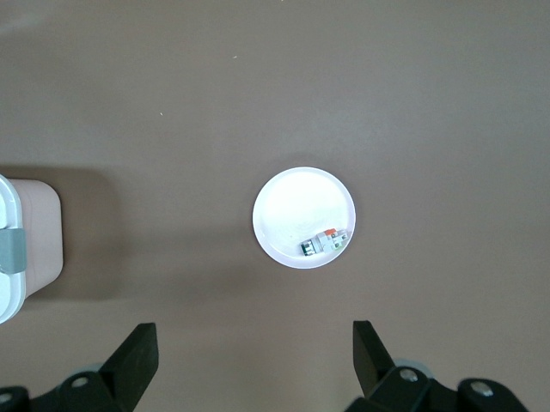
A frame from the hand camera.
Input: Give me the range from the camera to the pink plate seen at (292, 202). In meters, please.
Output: Maybe 0.61 m.
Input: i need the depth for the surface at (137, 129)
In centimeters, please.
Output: Close to 60 cm.
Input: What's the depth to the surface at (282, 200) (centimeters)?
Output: Its depth is about 61 cm.
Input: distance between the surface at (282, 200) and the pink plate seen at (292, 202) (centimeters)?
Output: Somewhere around 2 cm.
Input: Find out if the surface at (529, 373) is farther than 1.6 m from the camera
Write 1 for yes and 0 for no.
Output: 0
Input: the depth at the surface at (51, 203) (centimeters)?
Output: About 58 cm.
